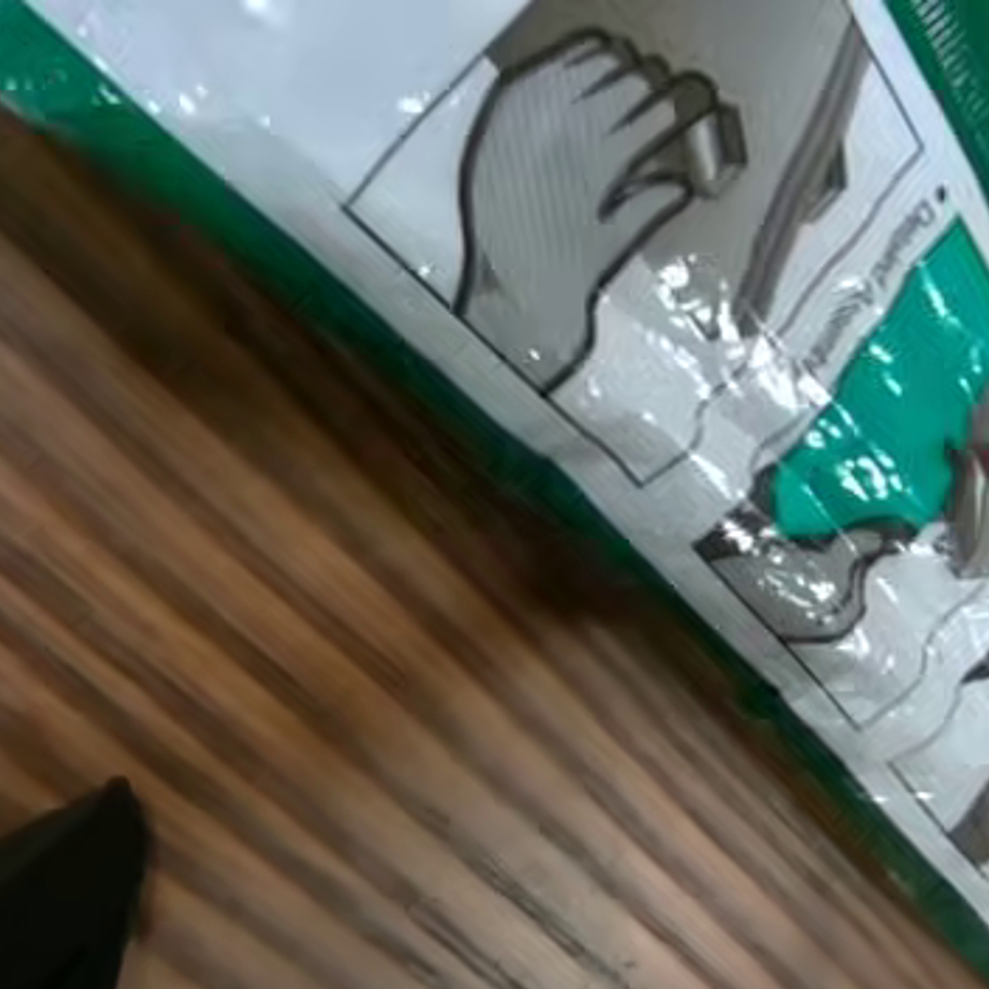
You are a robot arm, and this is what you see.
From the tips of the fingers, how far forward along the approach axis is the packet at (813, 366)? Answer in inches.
0.9

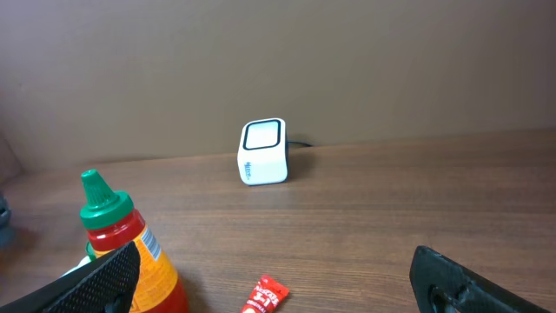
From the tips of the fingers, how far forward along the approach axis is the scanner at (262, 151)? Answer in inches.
15.5

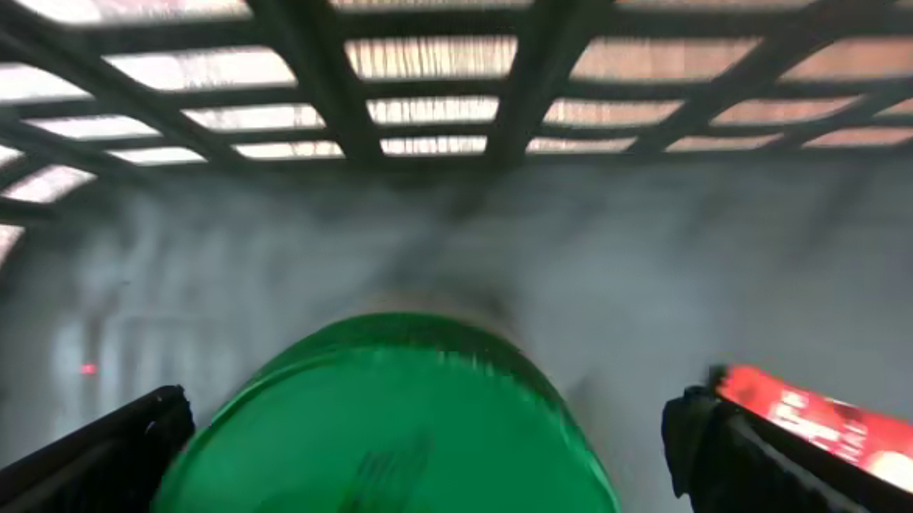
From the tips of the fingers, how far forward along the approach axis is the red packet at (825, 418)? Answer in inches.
1.2

